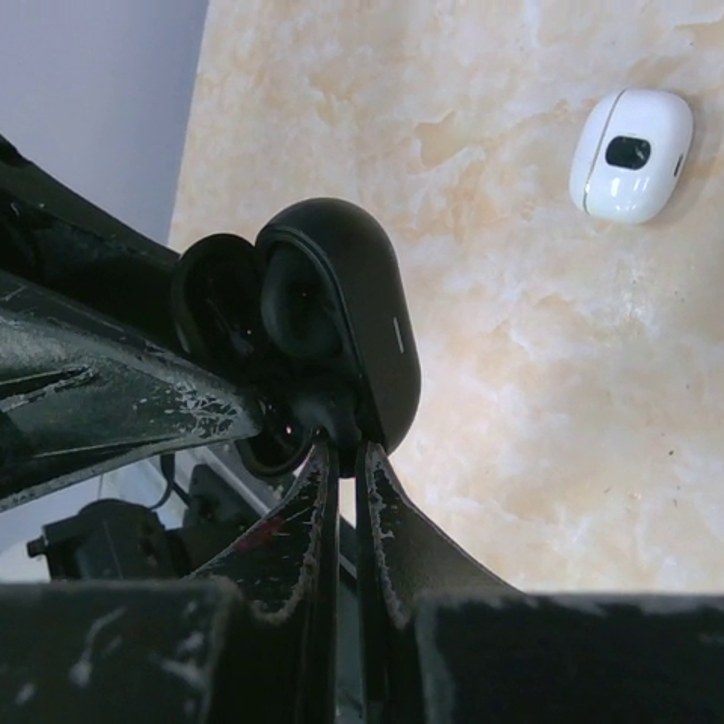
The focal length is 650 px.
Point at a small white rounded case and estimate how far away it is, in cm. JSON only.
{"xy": [638, 128], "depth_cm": 26.0}
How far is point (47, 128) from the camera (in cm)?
58.9
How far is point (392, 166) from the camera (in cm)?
40.0
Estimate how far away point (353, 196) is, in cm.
42.7
